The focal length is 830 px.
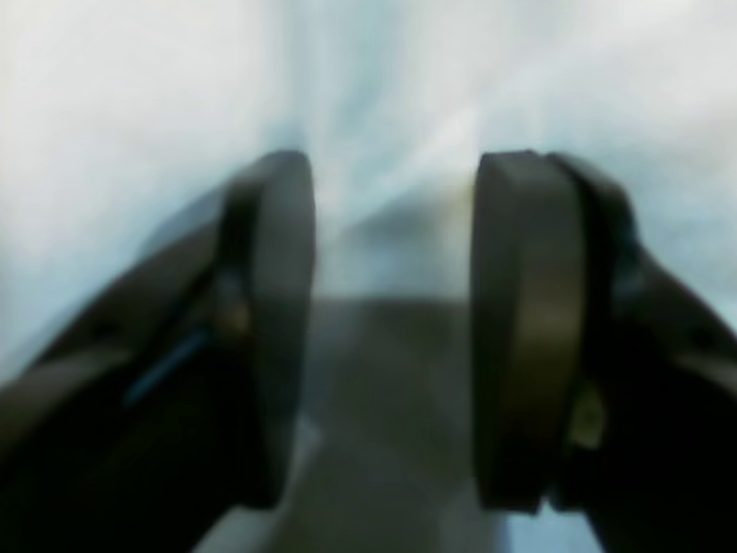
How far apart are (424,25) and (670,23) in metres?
0.043

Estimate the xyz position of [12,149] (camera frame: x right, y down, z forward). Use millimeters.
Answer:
(-50, -18, 119)

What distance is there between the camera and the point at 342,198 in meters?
0.126

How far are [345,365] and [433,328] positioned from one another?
1.4cm

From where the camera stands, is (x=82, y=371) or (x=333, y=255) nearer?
(x=82, y=371)

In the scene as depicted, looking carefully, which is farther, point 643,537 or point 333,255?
point 333,255

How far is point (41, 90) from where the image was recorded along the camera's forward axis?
11.9cm

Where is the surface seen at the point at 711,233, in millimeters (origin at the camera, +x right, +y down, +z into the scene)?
(59, -7, 138)

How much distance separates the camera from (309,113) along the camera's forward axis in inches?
5.06

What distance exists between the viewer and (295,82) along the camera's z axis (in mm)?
127

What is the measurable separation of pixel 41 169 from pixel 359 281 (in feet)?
0.157

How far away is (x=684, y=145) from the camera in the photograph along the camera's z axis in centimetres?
13.9

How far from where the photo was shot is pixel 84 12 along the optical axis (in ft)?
0.390

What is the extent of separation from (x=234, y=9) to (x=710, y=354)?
0.084 m

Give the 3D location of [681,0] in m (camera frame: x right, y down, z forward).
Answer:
(0.054, -0.048, 0.138)

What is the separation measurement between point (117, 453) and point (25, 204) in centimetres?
5.6

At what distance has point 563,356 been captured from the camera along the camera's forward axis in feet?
0.281

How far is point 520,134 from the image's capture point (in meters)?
0.134

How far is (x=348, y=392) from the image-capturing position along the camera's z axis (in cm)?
12.5
